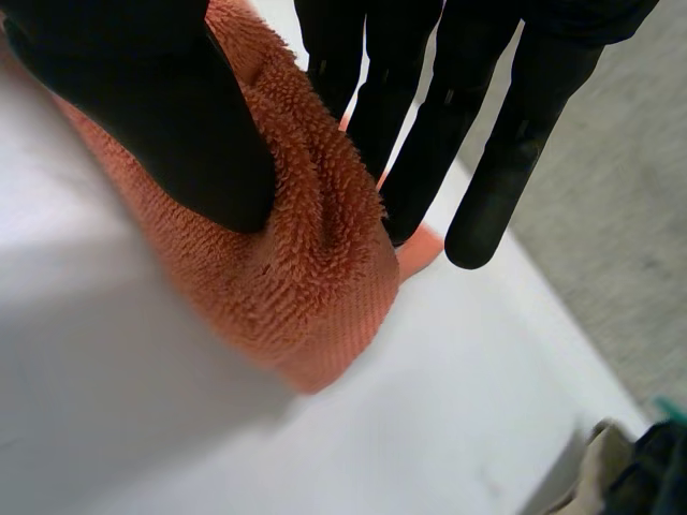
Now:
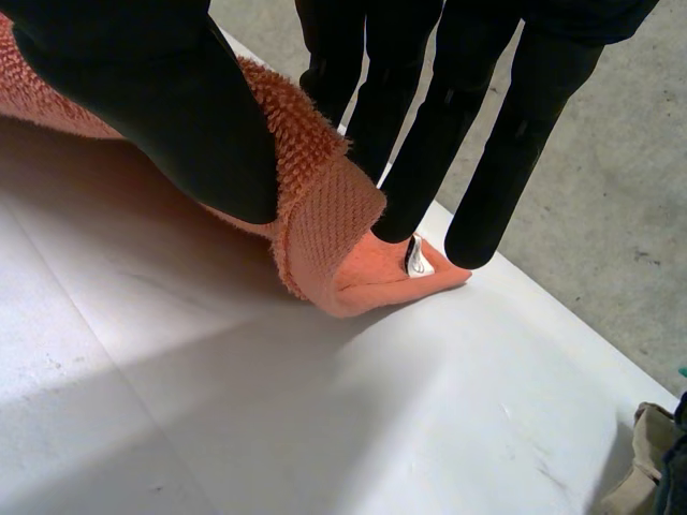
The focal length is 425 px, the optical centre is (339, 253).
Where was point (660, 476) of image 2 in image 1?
[602, 507]
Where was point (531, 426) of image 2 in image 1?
[484, 422]
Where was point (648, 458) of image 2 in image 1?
[596, 483]
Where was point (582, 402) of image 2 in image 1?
[544, 404]
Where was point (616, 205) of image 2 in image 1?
[643, 206]
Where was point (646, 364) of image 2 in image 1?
[620, 372]
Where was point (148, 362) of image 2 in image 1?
[45, 282]
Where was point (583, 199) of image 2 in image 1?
[610, 191]
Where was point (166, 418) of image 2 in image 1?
[47, 356]
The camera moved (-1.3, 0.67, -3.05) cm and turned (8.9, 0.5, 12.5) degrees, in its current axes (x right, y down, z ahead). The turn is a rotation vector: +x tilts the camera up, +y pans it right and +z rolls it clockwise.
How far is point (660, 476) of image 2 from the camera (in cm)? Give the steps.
Same point in image 1: (602, 507)
Lens distortion: small
Corrected for the turn = (602, 507) rotated by (-8.9, -0.5, -12.5) degrees = (684, 531)
Disparity in y = 531 - 476 = 55 px
Pixels from centre = 531 - 253 = 278 px
Depth = (focal length * move down - pixels from centre * move ahead) / disparity = (425 * 0.67 - 278 * (-3.05)) / 55 = (284.75 - (-847.9)) / 55 = 1132.65 / 55 = 20.6 cm
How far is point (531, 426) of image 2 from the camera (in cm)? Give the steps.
Same point in image 1: (484, 422)
Lens distortion: small
Corrected for the turn = (484, 422) rotated by (-8.9, -0.5, -12.5) degrees = (533, 464)
Disparity in y = 464 - 426 = 38 px
Pixels from centre = 464 - 253 = 211 px
Depth = (focal length * move down - pixels from centre * move ahead) / disparity = (425 * 0.67 - 211 * (-3.05)) / 38 = (284.75 - (-643.55)) / 38 = 928.3 / 38 = 24.4 cm
